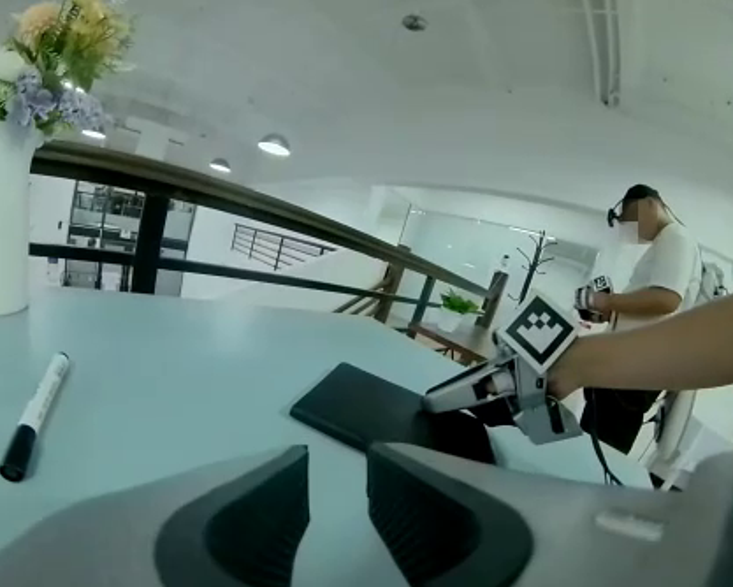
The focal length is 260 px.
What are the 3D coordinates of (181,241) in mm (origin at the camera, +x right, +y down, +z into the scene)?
(-4636, -1416, 5759)

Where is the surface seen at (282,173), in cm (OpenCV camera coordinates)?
(-174.1, -260.8, 526.3)

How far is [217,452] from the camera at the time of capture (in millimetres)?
160

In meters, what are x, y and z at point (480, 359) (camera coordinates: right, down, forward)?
(0.420, 0.234, 0.924)

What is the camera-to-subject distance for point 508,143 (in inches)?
108.98

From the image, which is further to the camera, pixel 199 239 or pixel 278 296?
pixel 199 239

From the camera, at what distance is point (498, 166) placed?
112.26 inches

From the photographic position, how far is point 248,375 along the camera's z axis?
0.287m

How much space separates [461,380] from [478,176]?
3.318 m

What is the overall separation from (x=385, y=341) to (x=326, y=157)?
4721mm

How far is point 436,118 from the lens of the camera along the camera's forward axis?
327.8cm

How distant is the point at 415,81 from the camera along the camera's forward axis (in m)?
3.267

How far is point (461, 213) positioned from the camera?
5015 millimetres

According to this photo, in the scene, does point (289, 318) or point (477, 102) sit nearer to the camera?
point (289, 318)

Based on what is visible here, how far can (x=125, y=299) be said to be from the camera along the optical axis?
1.148 feet

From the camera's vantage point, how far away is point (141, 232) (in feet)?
1.648

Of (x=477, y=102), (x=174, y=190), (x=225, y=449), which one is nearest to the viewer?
(x=225, y=449)

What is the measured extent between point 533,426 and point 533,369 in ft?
0.222

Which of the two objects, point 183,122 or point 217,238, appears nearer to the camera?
point 183,122

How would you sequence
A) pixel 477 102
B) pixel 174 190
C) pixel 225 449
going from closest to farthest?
1. pixel 225 449
2. pixel 174 190
3. pixel 477 102

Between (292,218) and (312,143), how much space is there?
4.807 m

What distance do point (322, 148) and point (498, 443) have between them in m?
5.198

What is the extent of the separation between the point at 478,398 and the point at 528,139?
3.473 meters
